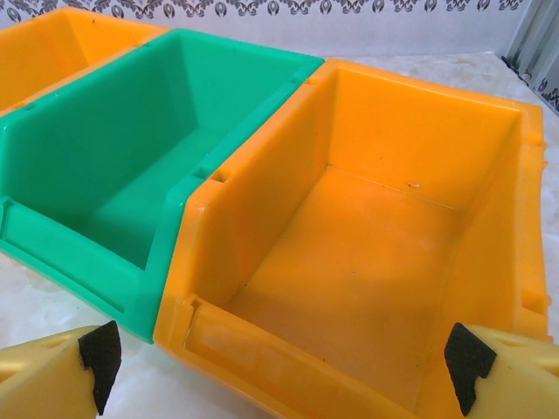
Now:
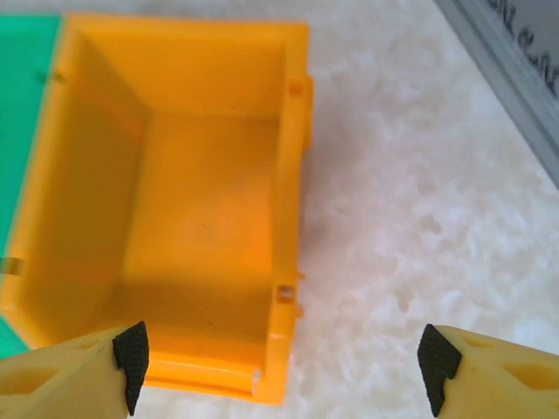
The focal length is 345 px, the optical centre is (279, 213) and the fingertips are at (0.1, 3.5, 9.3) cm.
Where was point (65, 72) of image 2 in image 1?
[319, 82]
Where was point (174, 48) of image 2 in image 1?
[404, 101]
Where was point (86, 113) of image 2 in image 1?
[311, 119]
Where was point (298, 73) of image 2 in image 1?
[536, 135]
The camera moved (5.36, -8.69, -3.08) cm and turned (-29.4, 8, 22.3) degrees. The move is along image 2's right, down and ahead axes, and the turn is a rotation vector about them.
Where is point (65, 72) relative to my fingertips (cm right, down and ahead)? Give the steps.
Same point in image 1: (319, 82)
Lens distortion: small
With the camera's turn undone = (319, 82) rotated by (29.4, -8, -22.3) degrees = (155, -195)
Shift in y = -195 - 72 = -267 px
Pixels from centre = -195 - 213 = -408 px
Depth = (focal length * move down - pixels from centre * move ahead) / shift = (345 * (-8.69) - (-408) * (-3.08)) / (-267) = (-2998.05 - 1256.64) / (-267) = -4254.69 / (-267) = 15.9 cm
Right of the camera ~ -10.0 cm
Down from the camera ~ -6.6 cm
From the fingertips = (right, down, depth) - fingertips = (-10.0, -6.6, 15.9) - (0.1, 3.5, 9.3) = (-10.1, -10.1, 6.6) cm
Would closing now pinch that exact spot? no
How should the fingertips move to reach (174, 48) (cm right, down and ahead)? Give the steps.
Same point in image 1: (404, 101)
Lens distortion: small
With the camera's turn undone = (404, 101) rotated by (29.4, -8, -22.3) degrees = (279, -200)
Shift in y = -200 - 48 = -248 px
Pixels from centre = -200 - 213 = -413 px
Depth = (focal length * move down - pixels from centre * move ahead) / shift = (345 * (-8.69) - (-413) * (-3.08)) / (-248) = (-2998.05 - 1272.04) / (-248) = -4270.09 / (-248) = 17.2 cm
Right of the camera = (x - centre x) * depth / focal length = (174 - 279) * 17.2 / 345 = -5.2 cm
Down from the camera = (y - centre y) * depth / focal length = (48 - 213) * 17.2 / 345 = -8.2 cm
From the fingertips = (right, down, depth) - fingertips = (-5.2, -8.2, 17.2) - (0.1, 3.5, 9.3) = (-5.3, -11.7, 7.9) cm
Would closing now pinch that exact spot? no
